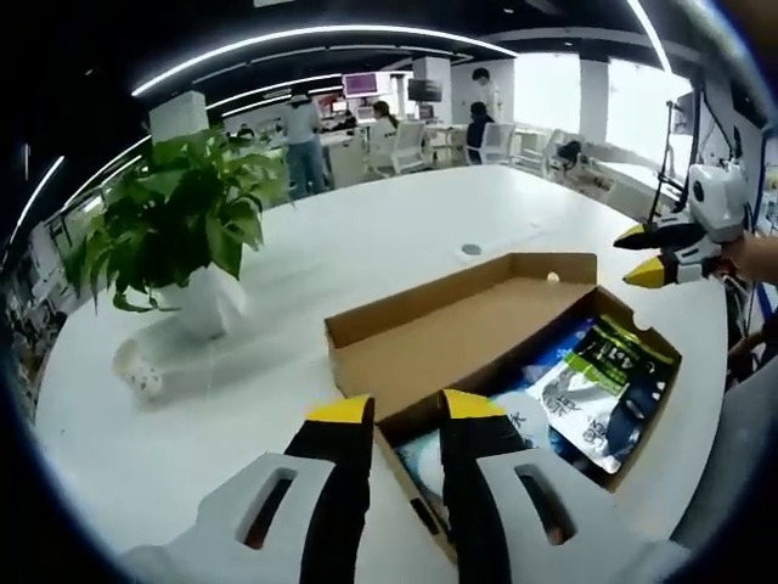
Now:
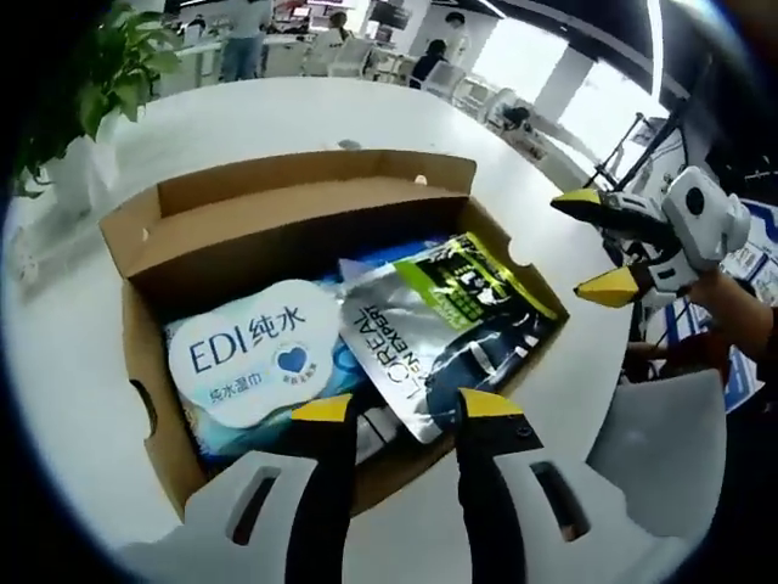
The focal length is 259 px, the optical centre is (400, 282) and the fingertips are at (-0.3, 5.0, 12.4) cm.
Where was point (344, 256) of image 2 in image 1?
[526, 363]
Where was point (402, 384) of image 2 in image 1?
[592, 441]
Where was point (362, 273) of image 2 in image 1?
[545, 373]
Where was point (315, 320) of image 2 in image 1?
[531, 417]
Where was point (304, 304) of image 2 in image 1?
[521, 409]
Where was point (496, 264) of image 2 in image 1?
[626, 334]
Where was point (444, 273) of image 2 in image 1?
[597, 355]
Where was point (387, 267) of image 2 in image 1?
[560, 364]
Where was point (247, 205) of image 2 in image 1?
[424, 331]
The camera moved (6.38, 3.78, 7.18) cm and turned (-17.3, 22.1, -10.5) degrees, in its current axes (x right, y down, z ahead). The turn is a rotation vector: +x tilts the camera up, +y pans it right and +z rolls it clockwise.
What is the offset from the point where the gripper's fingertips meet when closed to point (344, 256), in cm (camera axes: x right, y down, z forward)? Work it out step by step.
Same point in image 1: (526, 363)
Lens distortion: too large to triangulate
Depth by eye ≈ 19.9 cm
Right of the camera = (x - centre x) · depth / focal length = (344 - 400) · 19.9 / 259 = -4.3 cm
Down from the camera = (y - centre y) · depth / focal length = (256 - 282) · 19.9 / 259 = -2.0 cm
Offset = (right, down, depth) - fingertips = (-4.3, -2.0, 19.9) - (-0.3, 5.0, 12.4) = (-4.0, -7.0, 7.5) cm
Would the fingertips close on that exact spot? no
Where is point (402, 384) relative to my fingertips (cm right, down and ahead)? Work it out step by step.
Same point in image 1: (592, 441)
Lens distortion: too large to triangulate
Depth by eye ≈ 13.5 cm
Right of the camera ≈ 0.1 cm
Down from the camera ≈ 5.6 cm
Offset = (right, down, depth) - fingertips = (0.1, 5.6, 13.5) - (-0.3, 5.0, 12.4) = (0.4, 0.6, 1.1) cm
Would the fingertips close on that exact spot? maybe
